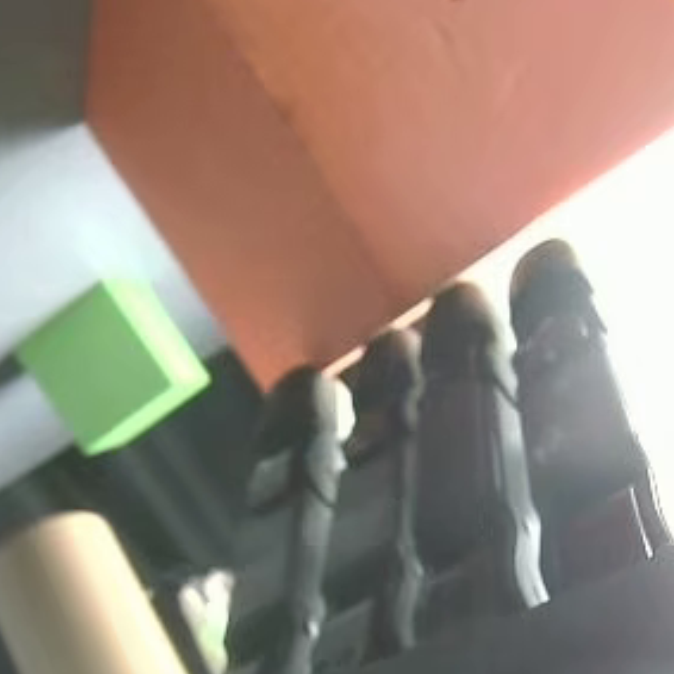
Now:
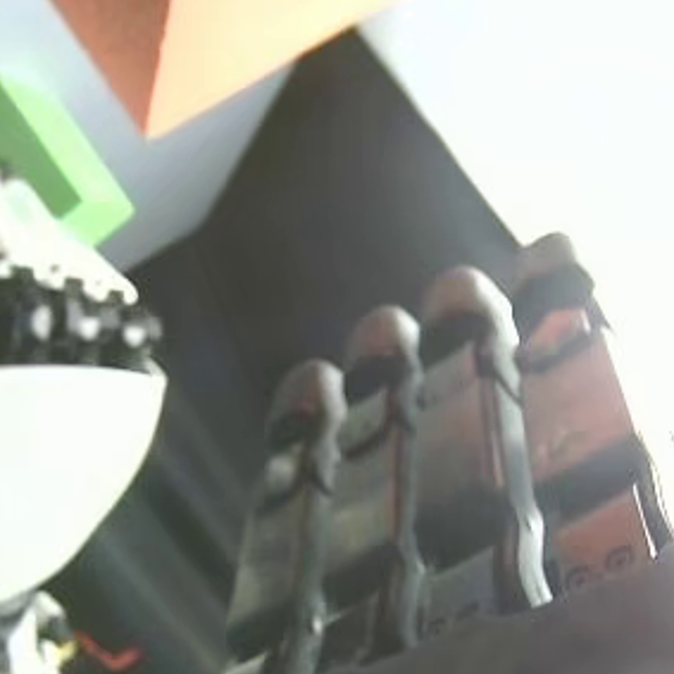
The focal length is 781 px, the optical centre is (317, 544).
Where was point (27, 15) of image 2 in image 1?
[132, 234]
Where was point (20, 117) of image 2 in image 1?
[120, 314]
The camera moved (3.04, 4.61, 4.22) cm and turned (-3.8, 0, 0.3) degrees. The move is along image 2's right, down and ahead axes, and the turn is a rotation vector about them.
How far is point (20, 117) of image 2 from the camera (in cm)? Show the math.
In image 1: (120, 314)
Lens distortion: small
Without the rotation = (120, 314) rotated by (3.8, 0, -0.3) degrees = (114, 258)
Parallax in y = 258 - 117 = 141 px
Pixels from centre = 258 - 544 = -286 px
Depth = (focal length × move down - pixels from centre × move ahead) / parallax = (781 × 4.61 - (-286) × 4.22) / 141 = (3600.41 - (-1206.92)) / 141 = 4807.33 / 141 = 34.1 cm
